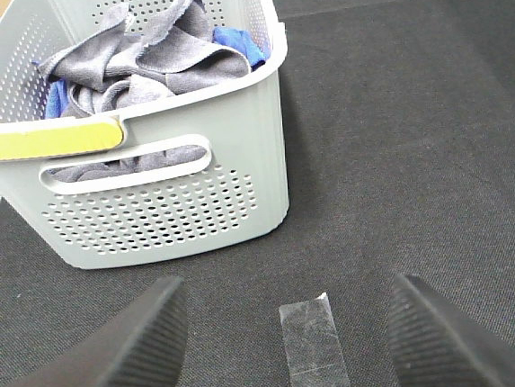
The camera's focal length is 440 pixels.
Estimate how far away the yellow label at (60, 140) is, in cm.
31.4
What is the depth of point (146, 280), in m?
0.418
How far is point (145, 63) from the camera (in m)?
0.459
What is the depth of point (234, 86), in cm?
29.3
